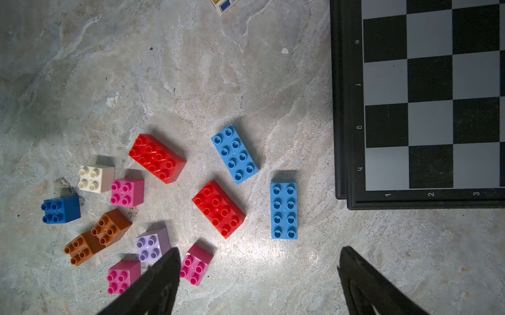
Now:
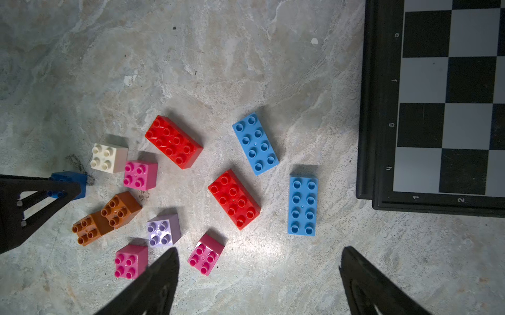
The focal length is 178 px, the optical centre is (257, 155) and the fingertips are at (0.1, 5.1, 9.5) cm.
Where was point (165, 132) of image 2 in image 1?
[147, 149]
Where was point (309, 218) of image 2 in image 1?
[290, 222]
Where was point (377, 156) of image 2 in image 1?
[348, 158]
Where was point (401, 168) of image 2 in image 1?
[371, 168]
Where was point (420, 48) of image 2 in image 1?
[380, 52]
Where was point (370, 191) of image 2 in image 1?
[348, 191]
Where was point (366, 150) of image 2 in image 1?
[341, 152]
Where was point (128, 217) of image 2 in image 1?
[118, 234]
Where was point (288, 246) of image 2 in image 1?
[275, 251]
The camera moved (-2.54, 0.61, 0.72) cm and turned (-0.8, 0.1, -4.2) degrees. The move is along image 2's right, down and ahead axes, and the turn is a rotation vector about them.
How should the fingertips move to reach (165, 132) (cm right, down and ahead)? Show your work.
Match in image 1: (147, 149)
Lens distortion: small
Without the rotation = (147, 149) rotated by (0.8, -0.1, 4.2) degrees = (147, 138)
Shift in x = 147 - 165 = -18 px
Pixels from centre = 147 - 257 = -110 px
Depth = (focal length * move right - pixels from centre * move ahead) / shift = (178 * (-2.54) - (-110) * 0.72) / (-18) = (-452.12 - (-79.2)) / (-18) = -372.92 / (-18) = 20.7 cm
Right of the camera ~ -10.7 cm
Down from the camera ~ -2.5 cm
Offset = (right, down, depth) - fingertips = (-10.7, -2.5, 20.7) - (0.1, 5.1, 9.5) = (-10.8, -7.6, 11.2) cm
Would closing now pinch that exact spot? no
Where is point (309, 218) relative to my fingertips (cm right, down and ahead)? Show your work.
Match in image 1: (290, 222)
Lens distortion: small
Without the rotation = (290, 222) rotated by (0.8, -0.1, 4.2) degrees = (285, 221)
Shift in x = 285 - 309 = -24 px
Pixels from centre = 285 - 257 = 28 px
Depth = (focal length * move right - pixels from centre * move ahead) / shift = (178 * (-2.54) - 28 * 0.72) / (-24) = (-452.12 - 20.16) / (-24) = -472.28 / (-24) = 19.7 cm
Right of the camera ~ 5.8 cm
Down from the camera ~ 6.5 cm
Offset = (right, down, depth) - fingertips = (5.8, 6.5, 19.7) - (0.1, 5.1, 9.5) = (5.7, 1.4, 10.2) cm
Would closing now pinch that exact spot? no
